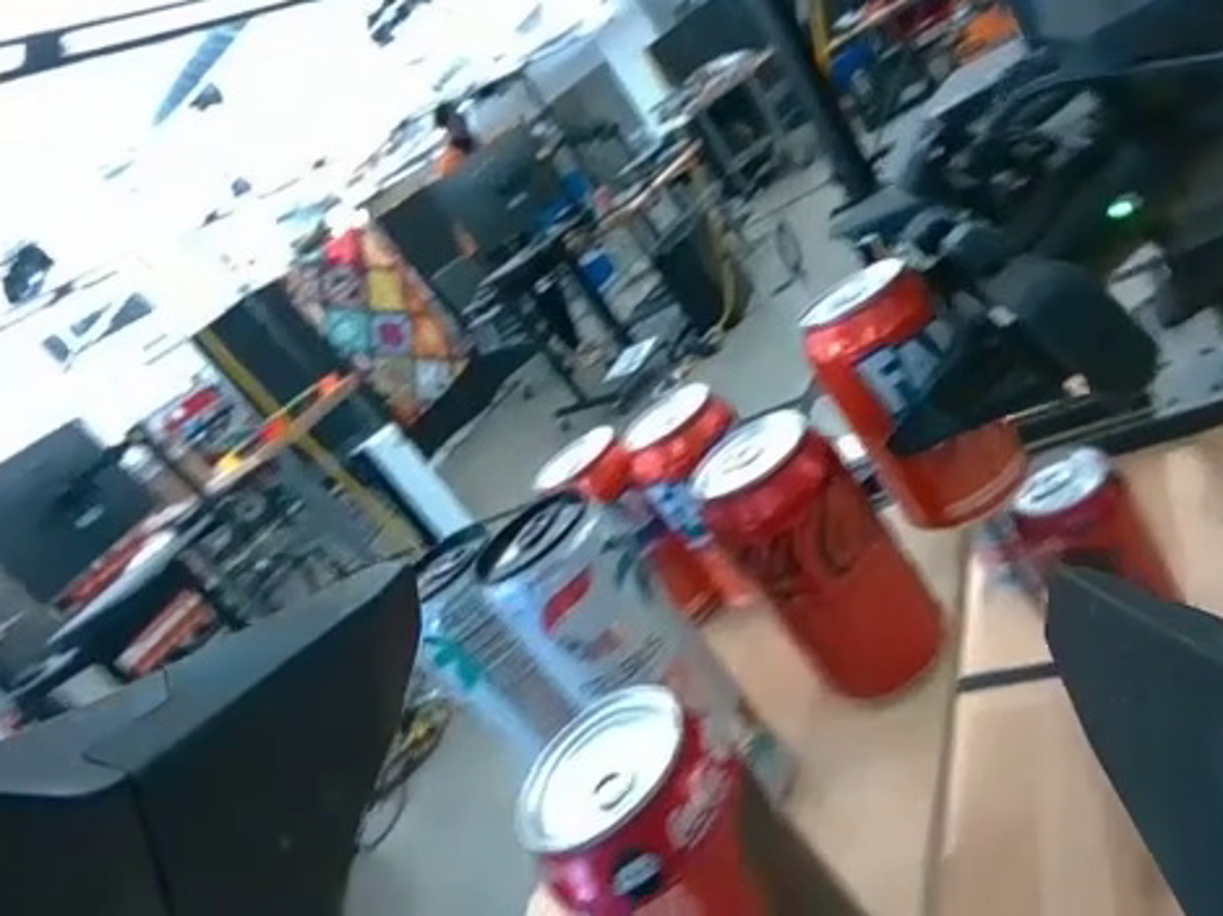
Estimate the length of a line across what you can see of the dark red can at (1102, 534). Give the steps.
Actual span ≈ 5.5 cm
Edge pixels: (1041, 565), (1139, 516)
Span in pixels = sqrt((1139 - 1041)^2 + (565 - 516)^2) = 110 px
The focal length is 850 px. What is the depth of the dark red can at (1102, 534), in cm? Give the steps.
Distance from the camera = focal length * actual span / span in pixels = 850 * 5.5 / 110 = 42.5 cm
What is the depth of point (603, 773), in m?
0.234
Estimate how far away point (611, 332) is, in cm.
485.0
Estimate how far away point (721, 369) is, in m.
4.124
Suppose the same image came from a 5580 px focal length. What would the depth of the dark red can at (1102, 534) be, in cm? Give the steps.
Distance from the camera = focal length * actual span / span in pixels = 5580 * 5.5 / 110 = 279.0 cm
